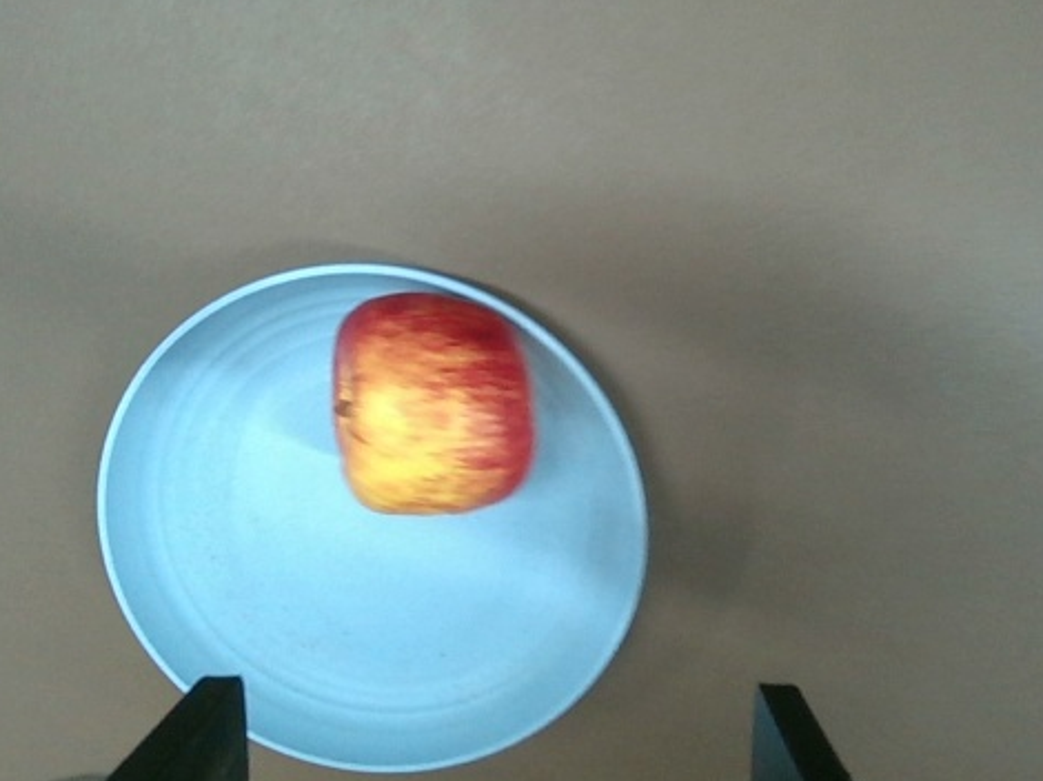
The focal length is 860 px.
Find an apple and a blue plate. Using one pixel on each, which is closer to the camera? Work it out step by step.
Apple: at (429, 404), depth ≈ 25.6 cm
Blue plate: at (260, 600), depth ≈ 34.2 cm
Comparison: 25.6 < 34.2
Closer to the camera: apple
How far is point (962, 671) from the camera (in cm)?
35.4
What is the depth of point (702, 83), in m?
0.295
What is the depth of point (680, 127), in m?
0.299
